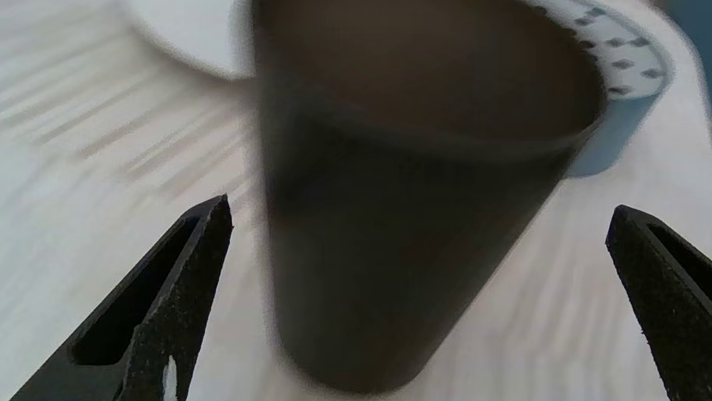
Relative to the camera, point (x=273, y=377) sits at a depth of 18.2 cm.
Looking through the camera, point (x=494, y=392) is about 18.8 cm away.
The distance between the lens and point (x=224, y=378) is 17.9 cm.
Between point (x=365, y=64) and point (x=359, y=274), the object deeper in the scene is point (x=365, y=64).
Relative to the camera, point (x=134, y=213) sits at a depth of 22.8 cm.
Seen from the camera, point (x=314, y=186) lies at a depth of 11.0 cm.
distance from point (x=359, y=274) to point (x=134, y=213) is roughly 14.5 cm
